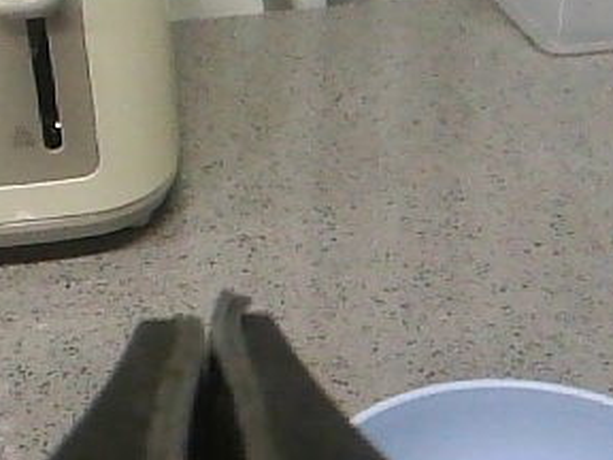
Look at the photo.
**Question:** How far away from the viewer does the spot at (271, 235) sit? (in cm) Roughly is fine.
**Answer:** approximately 47 cm

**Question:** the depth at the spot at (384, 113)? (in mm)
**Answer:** approximately 555 mm

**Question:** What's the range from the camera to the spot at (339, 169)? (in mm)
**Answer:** approximately 510 mm

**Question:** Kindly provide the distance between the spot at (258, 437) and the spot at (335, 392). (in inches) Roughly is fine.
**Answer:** approximately 12 in

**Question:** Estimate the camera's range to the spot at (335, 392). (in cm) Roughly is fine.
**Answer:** approximately 39 cm

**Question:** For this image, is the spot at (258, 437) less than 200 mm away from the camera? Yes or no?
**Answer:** yes

